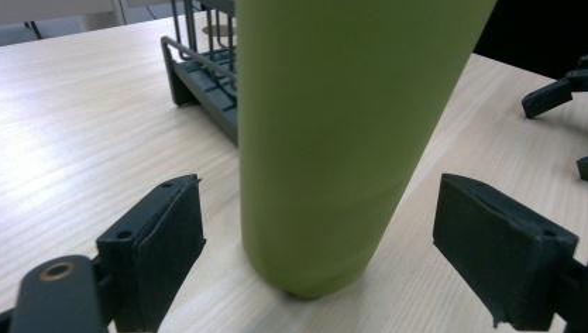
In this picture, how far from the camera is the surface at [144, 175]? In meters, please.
~0.20 meters
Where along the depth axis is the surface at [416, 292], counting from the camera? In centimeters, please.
~16 centimeters
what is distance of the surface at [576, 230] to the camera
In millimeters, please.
~206 millimeters
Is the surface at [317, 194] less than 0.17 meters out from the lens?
yep
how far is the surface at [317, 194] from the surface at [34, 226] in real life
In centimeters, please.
~17 centimeters
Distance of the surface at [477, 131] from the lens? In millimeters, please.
~289 millimeters
